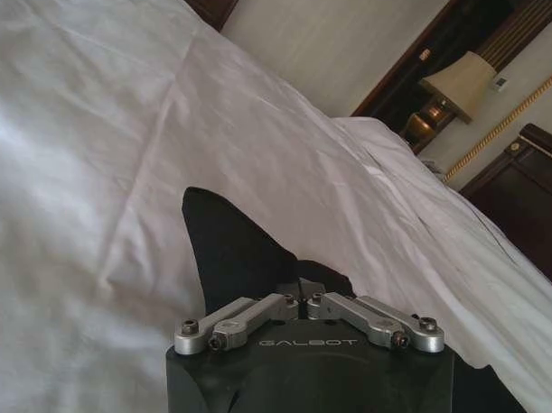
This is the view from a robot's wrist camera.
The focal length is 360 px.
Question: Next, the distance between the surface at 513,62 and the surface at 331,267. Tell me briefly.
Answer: 2.566 m or so.

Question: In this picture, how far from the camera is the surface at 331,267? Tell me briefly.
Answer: The camera is 0.494 m from the surface at 331,267.

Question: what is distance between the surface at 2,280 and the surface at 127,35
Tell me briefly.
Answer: About 0.567 m, straight-line.

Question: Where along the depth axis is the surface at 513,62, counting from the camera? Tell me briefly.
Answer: The camera is 2.314 m from the surface at 513,62.

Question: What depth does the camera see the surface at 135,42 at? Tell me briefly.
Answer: It's roughly 0.631 m from the lens.

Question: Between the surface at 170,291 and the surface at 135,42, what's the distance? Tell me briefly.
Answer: I get 0.526 m.

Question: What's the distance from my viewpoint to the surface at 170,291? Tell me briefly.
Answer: 0.284 m or so.

